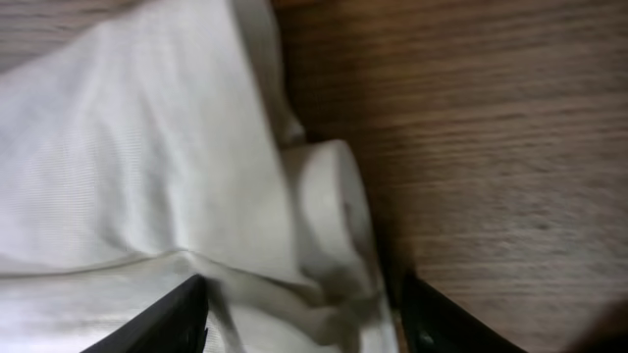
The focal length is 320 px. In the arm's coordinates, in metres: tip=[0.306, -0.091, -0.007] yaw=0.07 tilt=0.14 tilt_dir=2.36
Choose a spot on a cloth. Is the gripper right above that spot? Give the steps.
Cloth: at (151, 127)
Spot straight below the gripper: (310, 292)
Error right in the picture: about -0.045 m
Error up in the picture: about 0.048 m
Picture right, in the arm's axes = (cos(yaw), sin(yaw)) = (cos(0.07), sin(0.07)) = (0.998, 0.070)
Picture up, in the arm's axes = (-sin(yaw), cos(yaw)) = (-0.070, 0.998)
Move = error right * picture right + error up * picture up = -0.045 * (0.998, 0.070) + 0.048 * (-0.070, 0.998) = (-0.048, 0.045) m
Goal = tip + move = (0.306, -0.091) + (-0.048, 0.045) = (0.258, -0.046) m
Length of the move = sqrt((-0.048)^2 + 0.045^2) = 0.066 m
Lined up (within 0.02 m)? 0.066 >= 0.02, so no
